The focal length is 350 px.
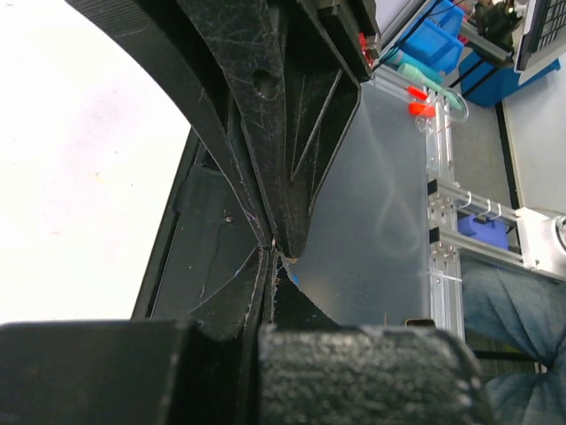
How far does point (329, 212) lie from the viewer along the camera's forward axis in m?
0.661

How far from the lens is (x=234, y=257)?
55.1 centimetres

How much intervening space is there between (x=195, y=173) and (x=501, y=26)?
3.974ft

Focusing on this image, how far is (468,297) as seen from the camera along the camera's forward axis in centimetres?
78.7

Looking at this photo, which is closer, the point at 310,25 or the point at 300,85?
the point at 310,25

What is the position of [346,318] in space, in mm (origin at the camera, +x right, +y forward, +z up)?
(113, 603, -177)

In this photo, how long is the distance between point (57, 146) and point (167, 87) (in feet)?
1.583

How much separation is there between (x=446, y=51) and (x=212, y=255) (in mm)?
888

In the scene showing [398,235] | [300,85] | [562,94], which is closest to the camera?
[300,85]

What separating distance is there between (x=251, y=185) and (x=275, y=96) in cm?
4.1

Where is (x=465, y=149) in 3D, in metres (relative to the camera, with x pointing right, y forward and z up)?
(1.221, 2.283, 0.444)

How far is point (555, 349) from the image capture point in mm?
775

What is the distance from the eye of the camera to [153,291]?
48.8 cm

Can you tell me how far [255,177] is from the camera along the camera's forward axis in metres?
0.134

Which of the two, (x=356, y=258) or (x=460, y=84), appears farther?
(x=460, y=84)

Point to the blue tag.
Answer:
(294, 278)

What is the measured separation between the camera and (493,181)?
2297mm

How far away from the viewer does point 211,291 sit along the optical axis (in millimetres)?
519
